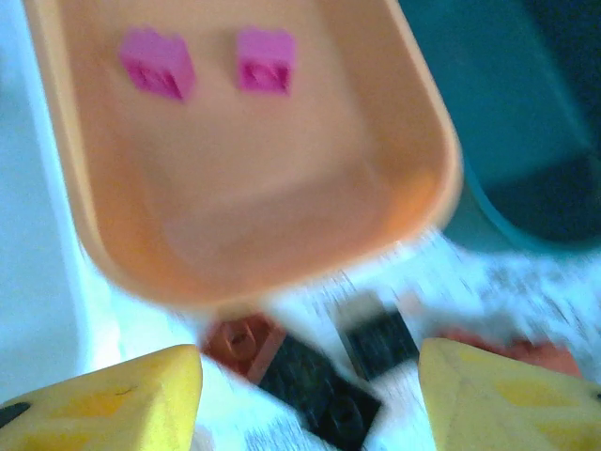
- nearest pick (the spot at column 123, row 240, the white tray at column 28, row 282): spot at column 123, row 240
- depth of the orange-yellow tray at column 282, row 197 (cm): 21.5
- closer to camera (the teal tray at column 526, row 141 vs the orange-brown brick at column 241, row 343): orange-brown brick
- range delta the spot at column 384, row 331 minus the spot at column 497, row 401 (cm): 12.8
- estimated depth of the spot at column 222, row 210 (cm): 20.8
- foreground pick, the spot at column 12, row 336 vs the spot at column 494, row 203: spot at column 12, row 336
- the spot at column 276, row 123 distance from viewpoint (cm): 22.5
